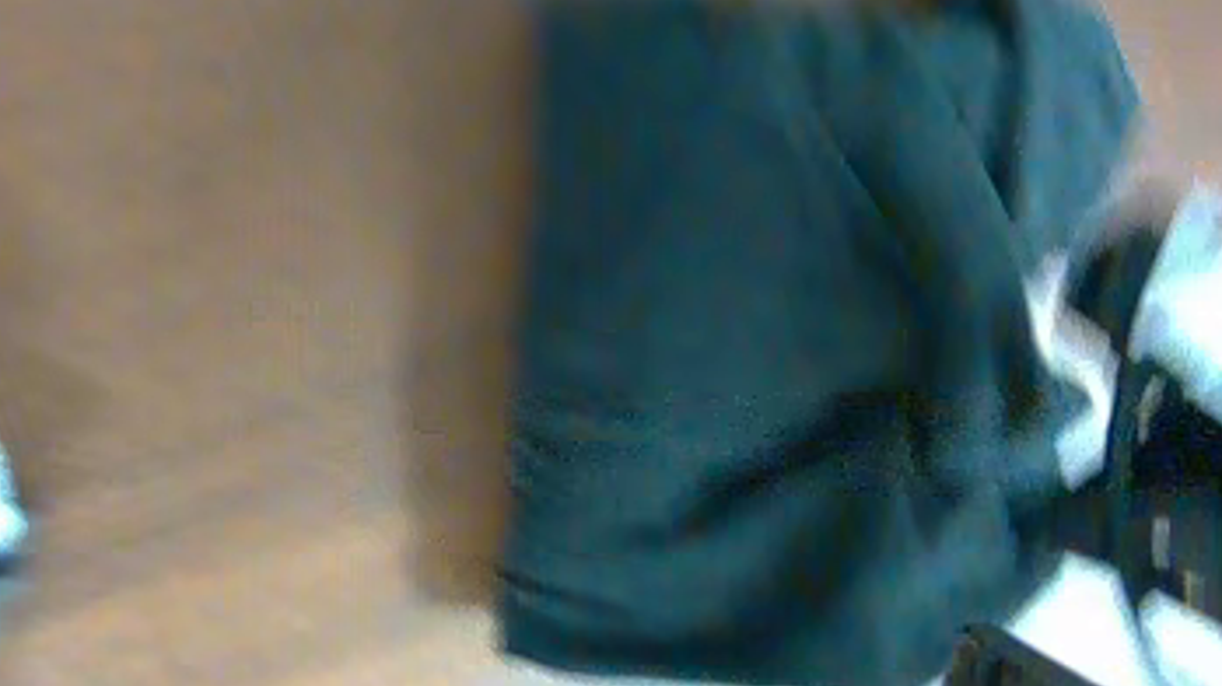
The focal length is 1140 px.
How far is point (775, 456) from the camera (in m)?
0.402
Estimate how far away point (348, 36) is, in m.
0.396
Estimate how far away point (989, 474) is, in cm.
41.5
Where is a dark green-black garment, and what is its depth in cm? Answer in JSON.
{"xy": [824, 162], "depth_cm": 41.4}
